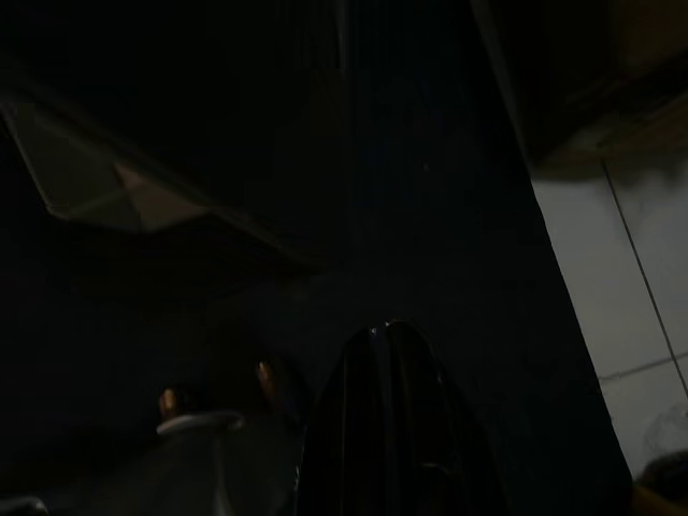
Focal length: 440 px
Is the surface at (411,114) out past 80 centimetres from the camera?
No
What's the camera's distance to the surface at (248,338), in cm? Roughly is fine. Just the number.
61
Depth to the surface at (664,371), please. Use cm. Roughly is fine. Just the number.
62
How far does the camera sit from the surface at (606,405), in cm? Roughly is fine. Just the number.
61
